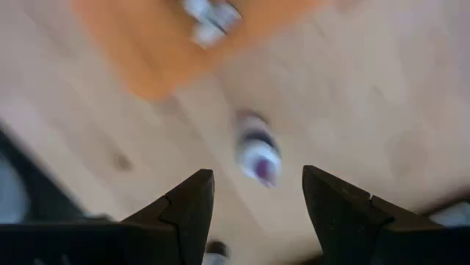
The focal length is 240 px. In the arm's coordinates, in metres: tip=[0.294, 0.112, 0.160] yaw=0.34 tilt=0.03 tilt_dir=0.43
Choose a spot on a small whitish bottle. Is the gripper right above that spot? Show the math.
Small whitish bottle: pixel (258, 155)
Going straight down, the gripper lands at: (242, 98)
Error right in the picture ≈ 0.017 m
Error up in the picture ≈ -0.056 m
Picture right, in the arm's axes = (cos(yaw), sin(yaw)) = (cos(0.34), sin(0.34)) = (0.943, 0.333)
Picture up, in the arm's axes = (-sin(yaw), cos(yaw)) = (-0.333, 0.943)
Move = error right · picture right + error up · picture up = 0.017 · (0.943, 0.333) + (-0.056) · (-0.333, 0.943) = (0.035, -0.047) m
New position = tip + move = (0.294, 0.112) + (0.035, -0.047) = (0.329, 0.065) m
Length of the move = √(0.035² + (-0.047)²) = 0.059 m
Lined up (within 0.02 m)? 0.059 ≥ 0.02, so no
